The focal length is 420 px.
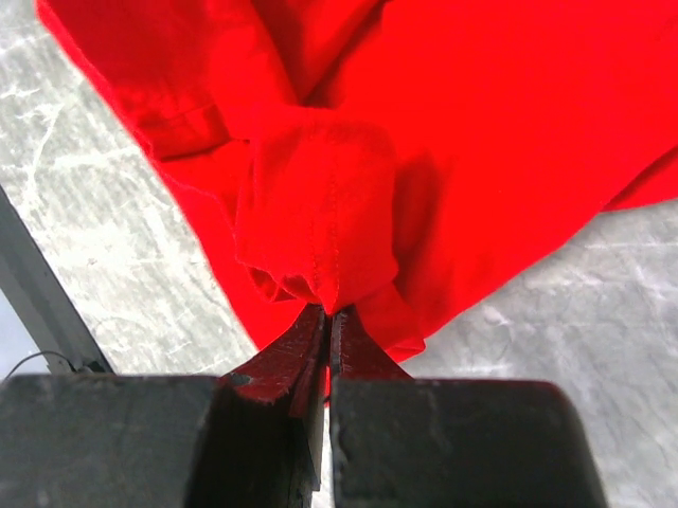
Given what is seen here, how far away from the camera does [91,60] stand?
0.462 ft

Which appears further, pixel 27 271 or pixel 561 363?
pixel 27 271

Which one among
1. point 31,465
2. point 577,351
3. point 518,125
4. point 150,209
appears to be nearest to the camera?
point 31,465

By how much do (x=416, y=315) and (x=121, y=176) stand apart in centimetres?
22.0

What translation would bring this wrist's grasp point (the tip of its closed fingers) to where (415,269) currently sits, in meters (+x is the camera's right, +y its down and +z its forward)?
(0.033, -0.011, 0.019)

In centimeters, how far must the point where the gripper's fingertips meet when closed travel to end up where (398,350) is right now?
4.1

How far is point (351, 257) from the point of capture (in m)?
0.12

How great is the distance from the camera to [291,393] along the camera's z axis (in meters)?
0.07

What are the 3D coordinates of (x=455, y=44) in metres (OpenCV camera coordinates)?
(0.037, -0.071, 0.142)

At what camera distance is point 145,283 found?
0.30 m

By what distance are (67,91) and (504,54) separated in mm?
276

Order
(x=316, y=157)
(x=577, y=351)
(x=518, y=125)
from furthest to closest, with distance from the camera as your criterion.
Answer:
(x=577, y=351) → (x=518, y=125) → (x=316, y=157)

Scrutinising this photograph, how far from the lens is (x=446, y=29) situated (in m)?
0.14

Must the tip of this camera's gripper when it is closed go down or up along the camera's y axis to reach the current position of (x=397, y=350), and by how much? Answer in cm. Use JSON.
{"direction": "down", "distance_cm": 2.2}

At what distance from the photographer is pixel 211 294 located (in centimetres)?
27.2

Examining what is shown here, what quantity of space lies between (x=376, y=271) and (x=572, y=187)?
0.07m

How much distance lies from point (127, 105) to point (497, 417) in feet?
0.54

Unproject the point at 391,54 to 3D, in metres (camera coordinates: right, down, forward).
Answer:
(0.016, -0.073, 0.153)

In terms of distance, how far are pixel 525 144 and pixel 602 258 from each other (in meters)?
0.05

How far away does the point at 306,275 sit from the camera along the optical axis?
0.384ft

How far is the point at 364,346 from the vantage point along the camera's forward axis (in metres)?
0.10

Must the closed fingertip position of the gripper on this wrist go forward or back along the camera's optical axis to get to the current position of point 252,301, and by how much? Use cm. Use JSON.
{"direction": "forward", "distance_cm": 6.6}

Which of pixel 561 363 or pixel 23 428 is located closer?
pixel 23 428

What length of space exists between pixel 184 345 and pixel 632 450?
27.7 cm

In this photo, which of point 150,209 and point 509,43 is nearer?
point 509,43

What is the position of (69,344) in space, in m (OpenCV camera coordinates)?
(-0.274, 0.091, 0.406)

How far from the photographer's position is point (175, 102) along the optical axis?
154 millimetres
